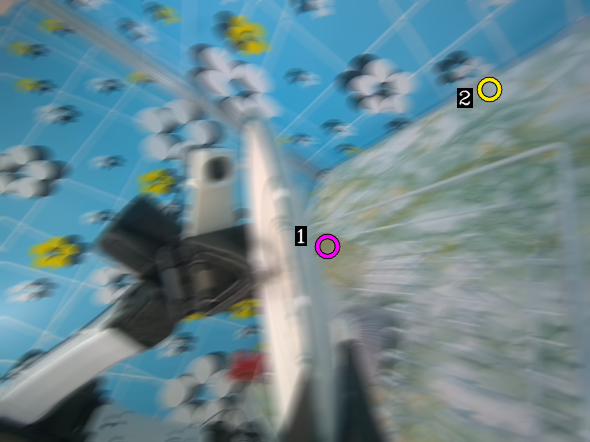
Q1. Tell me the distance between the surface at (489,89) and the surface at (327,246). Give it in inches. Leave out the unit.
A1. 15.0

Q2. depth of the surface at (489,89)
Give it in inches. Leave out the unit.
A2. 14.9

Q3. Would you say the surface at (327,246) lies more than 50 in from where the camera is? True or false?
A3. False

